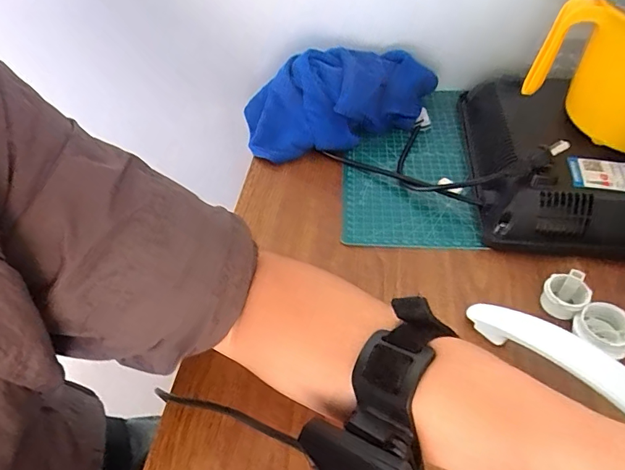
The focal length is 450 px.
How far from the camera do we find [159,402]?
63.3cm

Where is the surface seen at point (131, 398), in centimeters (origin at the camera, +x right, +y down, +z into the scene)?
(-25.7, 23.2, 63.8)

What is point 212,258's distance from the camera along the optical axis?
0.882ft

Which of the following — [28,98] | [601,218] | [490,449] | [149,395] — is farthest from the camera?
[149,395]

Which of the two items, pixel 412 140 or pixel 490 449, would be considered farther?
pixel 412 140

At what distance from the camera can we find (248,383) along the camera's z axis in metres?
0.34

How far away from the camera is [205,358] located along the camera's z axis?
1.151ft

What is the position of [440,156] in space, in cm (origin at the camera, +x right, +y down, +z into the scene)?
(15.5, -9.5, 54.1)

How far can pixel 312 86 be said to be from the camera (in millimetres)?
527

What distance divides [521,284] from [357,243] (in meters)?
0.15

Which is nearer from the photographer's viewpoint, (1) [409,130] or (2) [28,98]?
(2) [28,98]

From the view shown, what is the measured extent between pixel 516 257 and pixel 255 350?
0.27 m

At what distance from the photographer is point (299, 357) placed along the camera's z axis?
0.26 m

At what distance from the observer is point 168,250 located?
0.837 ft

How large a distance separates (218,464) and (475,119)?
48.9cm

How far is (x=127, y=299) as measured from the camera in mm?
250

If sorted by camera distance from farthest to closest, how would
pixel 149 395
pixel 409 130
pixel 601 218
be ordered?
pixel 149 395 > pixel 409 130 > pixel 601 218

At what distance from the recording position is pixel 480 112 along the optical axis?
1.893 ft

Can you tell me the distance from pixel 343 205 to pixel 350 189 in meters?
0.03

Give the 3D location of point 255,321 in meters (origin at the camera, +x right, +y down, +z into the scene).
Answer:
(-0.037, 0.056, 0.293)

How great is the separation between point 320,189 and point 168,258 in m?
0.28

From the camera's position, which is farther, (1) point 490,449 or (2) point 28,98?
(2) point 28,98

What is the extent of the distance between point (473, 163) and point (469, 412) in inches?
15.05
